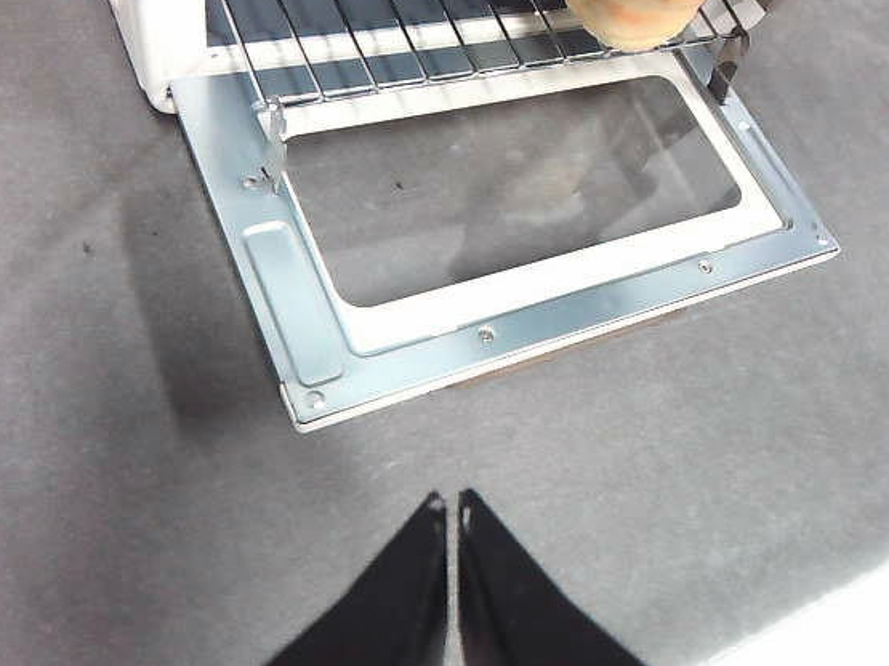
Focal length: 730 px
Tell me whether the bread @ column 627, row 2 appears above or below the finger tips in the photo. above
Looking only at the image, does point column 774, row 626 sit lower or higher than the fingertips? lower
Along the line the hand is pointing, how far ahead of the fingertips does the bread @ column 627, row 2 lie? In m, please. 0.21 m
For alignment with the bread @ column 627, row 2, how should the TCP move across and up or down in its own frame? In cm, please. right by 7 cm / up by 10 cm
